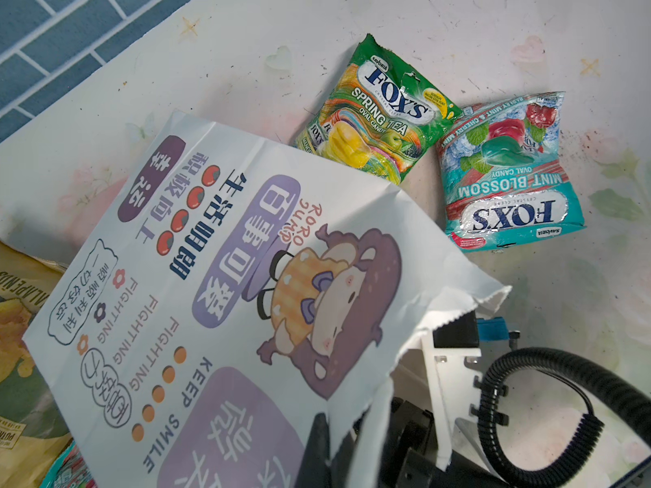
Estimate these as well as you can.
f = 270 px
How much is the distance from the surface at (379,130) to the surface at (612,85)? ~273 mm
how far away is the surface at (365,233) from the camera in this shot It's 119 mm away.
Estimate the true distance between the surface at (365,233) and the surface at (212,451). roughly 107 mm
How far is the surface at (107,455) from the surface at (518,318)? It comes to 341 mm.
What depth does the camera see the surface at (114,131) at? Around 360 mm.
Of the surface at (379,130) and the surface at (212,451), which has the smaller depth? It's the surface at (212,451).
